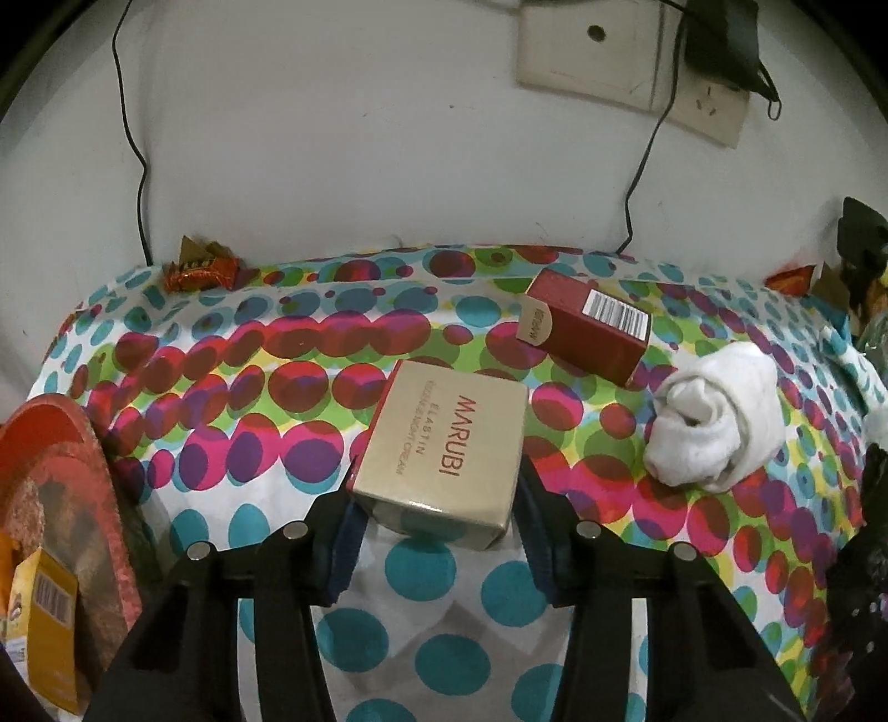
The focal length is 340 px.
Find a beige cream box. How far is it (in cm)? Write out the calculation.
Position in the image: (444, 450)
Edges: (368, 437), (517, 470)
Span in the image = √((517 − 368)² + (470 − 437)²) = 153 px
Physical span ≈ 4.0 cm
Depth = focal length × physical span ÷ span in the image = 340 × 4.0 ÷ 153 = 8.9 cm
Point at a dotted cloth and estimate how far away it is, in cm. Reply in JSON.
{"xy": [422, 600], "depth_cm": 10.0}
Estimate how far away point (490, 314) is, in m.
0.18
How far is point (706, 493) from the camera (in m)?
0.12
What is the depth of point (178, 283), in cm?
19.8
